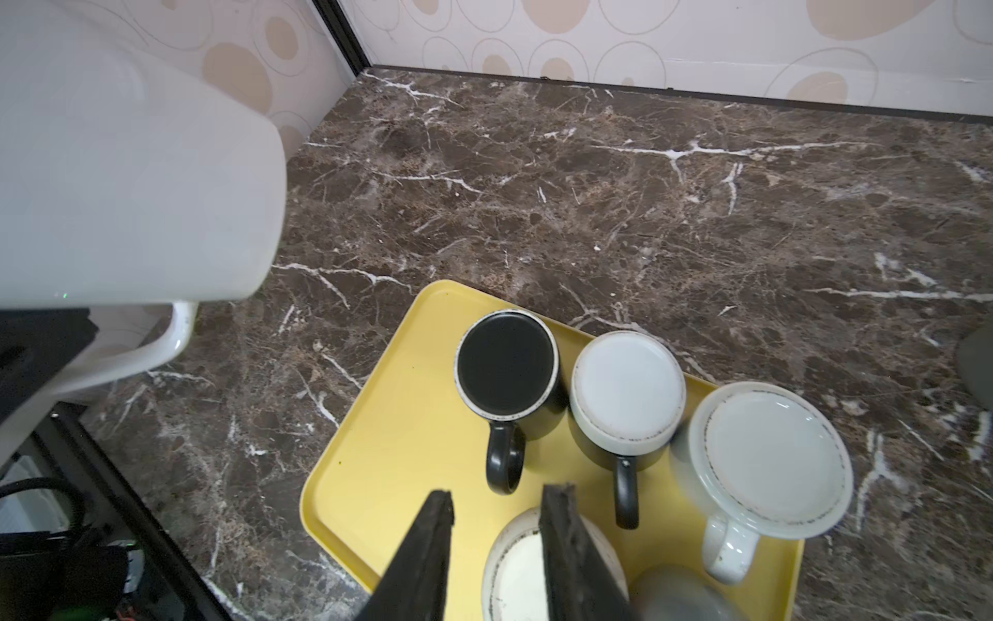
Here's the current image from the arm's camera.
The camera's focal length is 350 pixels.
* **offset from gripper axis to the cream mug at (516, 570):** Right by 14 mm; down by 131 mm
* **the pale mug at (769, 457) left/right of gripper:** Right
* **gripper tip distance to the bottom-up black mug at (508, 368):** 159 mm
